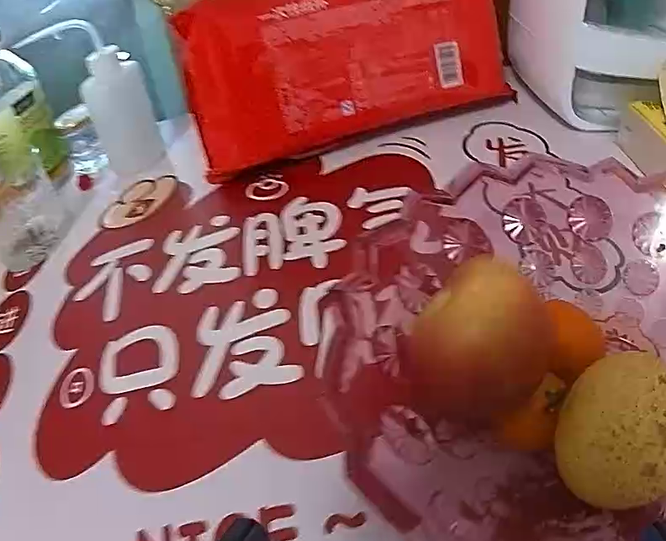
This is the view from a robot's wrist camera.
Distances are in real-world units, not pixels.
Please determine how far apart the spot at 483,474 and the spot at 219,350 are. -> About 178 millimeters
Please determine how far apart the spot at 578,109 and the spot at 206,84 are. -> About 322 millimeters
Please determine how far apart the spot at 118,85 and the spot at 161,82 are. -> About 146 millimeters
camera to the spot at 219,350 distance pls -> About 313 millimeters
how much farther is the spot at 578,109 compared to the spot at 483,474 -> About 220 millimeters
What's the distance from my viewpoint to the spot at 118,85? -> About 439 millimeters
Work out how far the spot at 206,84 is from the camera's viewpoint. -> About 388 millimeters
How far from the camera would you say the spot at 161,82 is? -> About 576 millimeters
